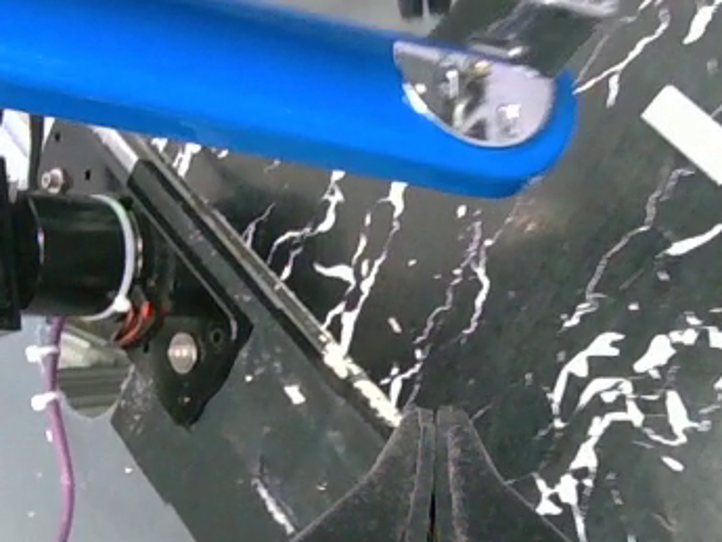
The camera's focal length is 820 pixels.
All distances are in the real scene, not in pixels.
Between pixel (365, 287) and pixel (285, 78), the distance is 23.1 centimeters.
The camera depth at pixel (610, 82) is 27.6 centimeters.
In this image, the depth of pixel (660, 291) is roughly 26.1 centimeters.
Out of pixel (285, 78) and pixel (204, 513), the one further from the camera is pixel (204, 513).
Along the camera's viewing axis, pixel (365, 287) is 34.5 centimeters out.
